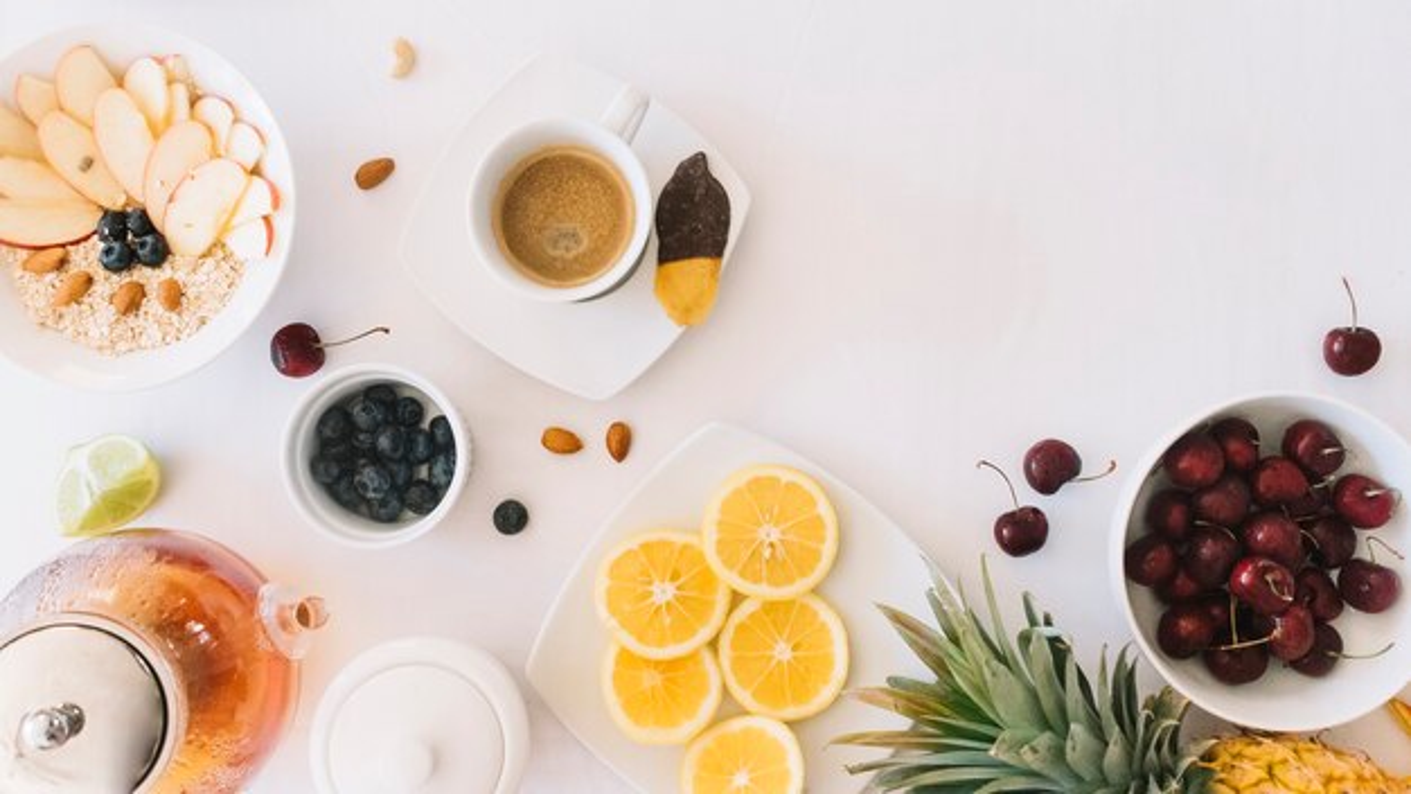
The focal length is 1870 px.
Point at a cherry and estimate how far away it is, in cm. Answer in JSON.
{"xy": [305, 348], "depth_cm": 93.5}
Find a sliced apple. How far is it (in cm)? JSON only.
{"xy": [122, 138], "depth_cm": 92.1}
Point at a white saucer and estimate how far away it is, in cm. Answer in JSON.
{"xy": [528, 323], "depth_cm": 93.1}
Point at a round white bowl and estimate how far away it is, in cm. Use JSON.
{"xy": [307, 447], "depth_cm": 90.9}
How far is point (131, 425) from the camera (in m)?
0.952
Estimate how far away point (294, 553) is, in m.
0.947
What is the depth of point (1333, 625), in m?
0.885
